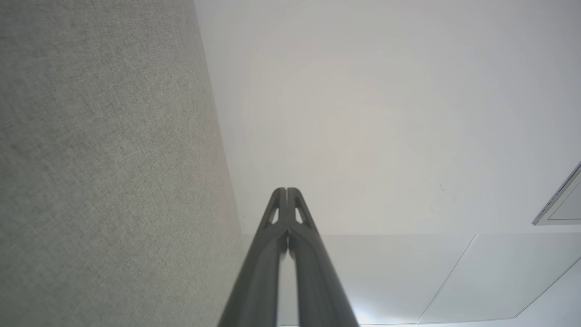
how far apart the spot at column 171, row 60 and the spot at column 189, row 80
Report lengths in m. 0.040
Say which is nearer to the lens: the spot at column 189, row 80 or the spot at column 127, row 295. spot at column 127, row 295
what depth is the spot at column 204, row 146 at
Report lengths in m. 0.309
